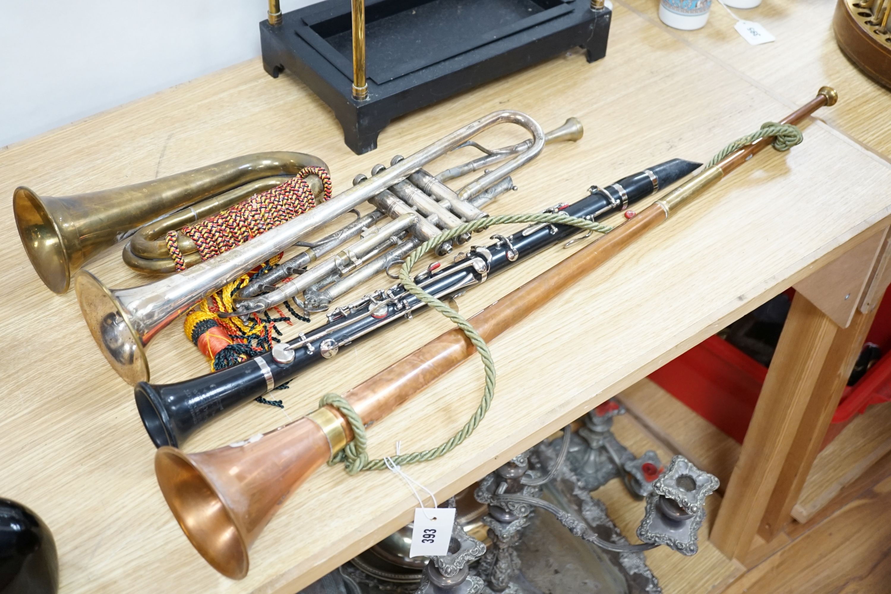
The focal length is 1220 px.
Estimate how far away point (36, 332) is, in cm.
130.7
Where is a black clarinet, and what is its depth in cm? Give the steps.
Location: (376, 314)
Opposite edges: (149, 426), (697, 163)
Size in pixels = sqrt((697 - 149)**2 + (426 - 163)**2) = 608 px
Real size ~ 63.3 cm
Depth = focal length * real size / size in pixels = 1220 * 63.3 / 608 = 127.0 cm
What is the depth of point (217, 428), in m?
1.22
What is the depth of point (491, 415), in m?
1.23
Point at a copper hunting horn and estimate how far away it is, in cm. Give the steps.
Location: (310, 440)
Opposite edges: (182, 525), (834, 93)
Size in pixels = sqrt((834 - 182)**2 + (525 - 93)**2) = 782 px
Real size ~ 72.2 cm
Depth = focal length * real size / size in pixels = 1220 * 72.2 / 782 = 112.6 cm
